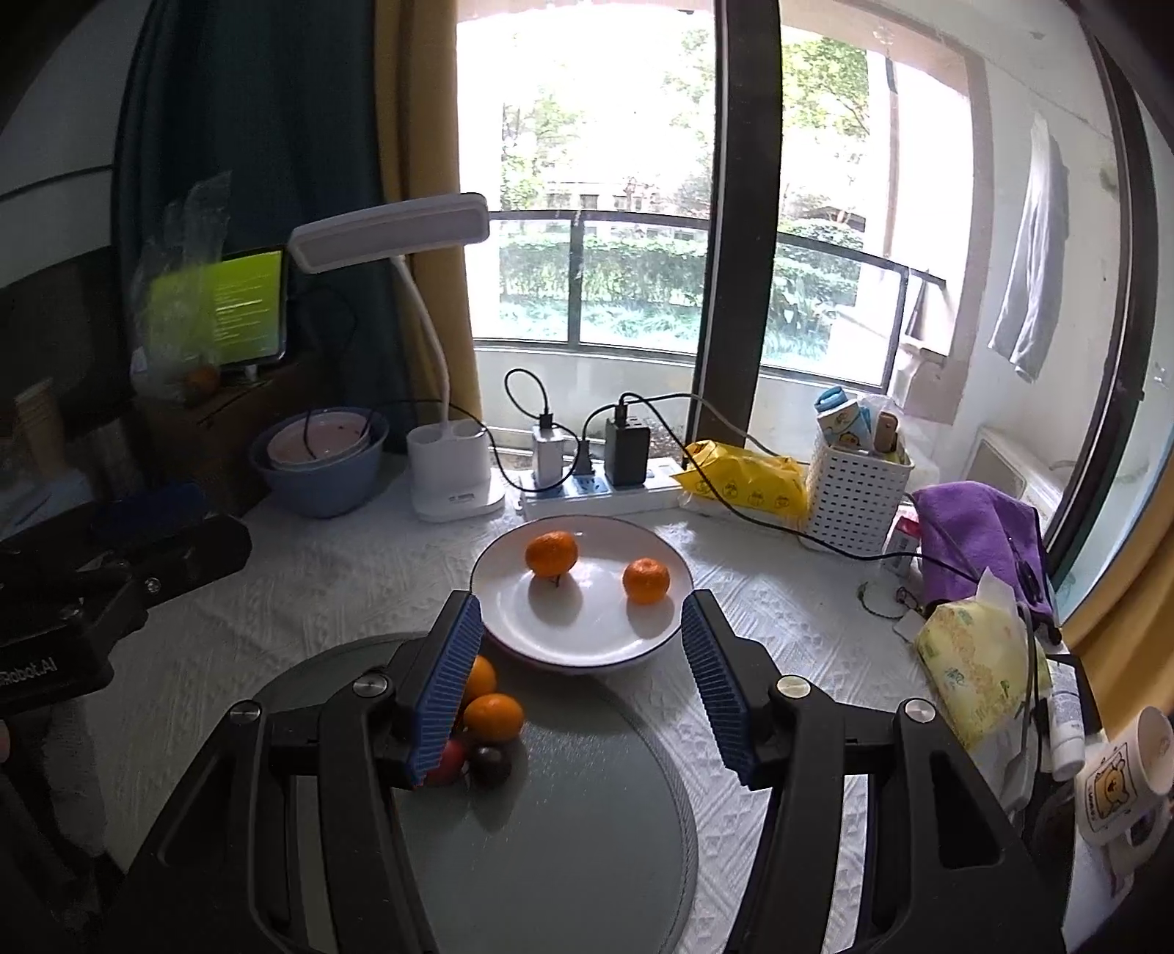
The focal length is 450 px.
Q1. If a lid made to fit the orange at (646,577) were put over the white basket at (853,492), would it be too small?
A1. Yes.

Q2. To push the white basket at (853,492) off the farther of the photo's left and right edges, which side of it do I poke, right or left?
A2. Right.

